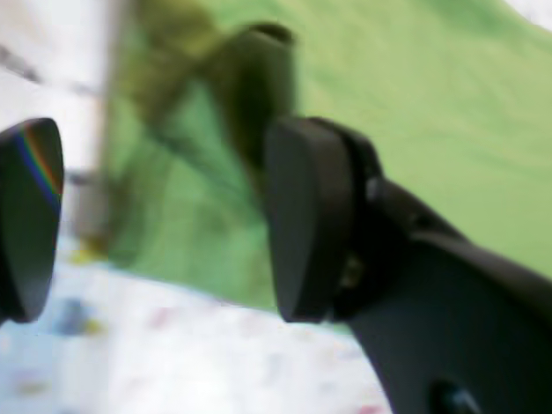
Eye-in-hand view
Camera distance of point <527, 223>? Point <527, 223> sits about 32.6 cm away.
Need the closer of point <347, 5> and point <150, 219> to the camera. Point <150, 219> is closer to the camera.
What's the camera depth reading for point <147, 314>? Roughly 17.2 cm.
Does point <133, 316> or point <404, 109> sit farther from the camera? Point <404, 109> is the more distant one.
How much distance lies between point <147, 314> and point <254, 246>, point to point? The distance is about 5.2 cm.
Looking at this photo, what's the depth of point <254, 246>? Point <254, 246> sits about 19.8 cm away.
